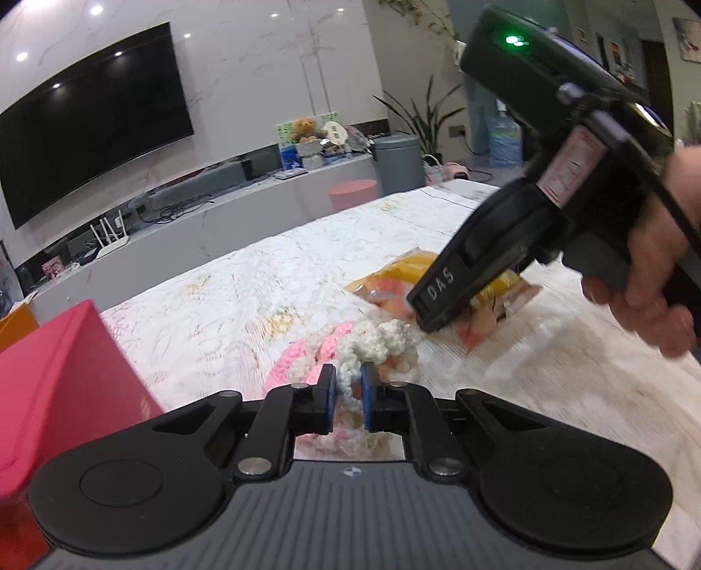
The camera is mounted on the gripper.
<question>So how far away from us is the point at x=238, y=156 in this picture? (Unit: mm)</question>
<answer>Somewhere near 1654 millimeters.</answer>
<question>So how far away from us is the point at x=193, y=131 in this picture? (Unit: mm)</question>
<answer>Somewhere near 1465 millimeters.</answer>
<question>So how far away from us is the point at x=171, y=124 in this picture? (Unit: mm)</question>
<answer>Somewhere near 1318 millimeters.</answer>
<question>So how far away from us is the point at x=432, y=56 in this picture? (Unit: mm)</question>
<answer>Somewhere near 1842 millimeters.</answer>
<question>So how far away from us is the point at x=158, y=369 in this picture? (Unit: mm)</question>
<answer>Somewhere near 267 millimeters.</answer>
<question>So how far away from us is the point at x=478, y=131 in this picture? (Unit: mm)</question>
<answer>Somewhere near 2263 millimeters.</answer>
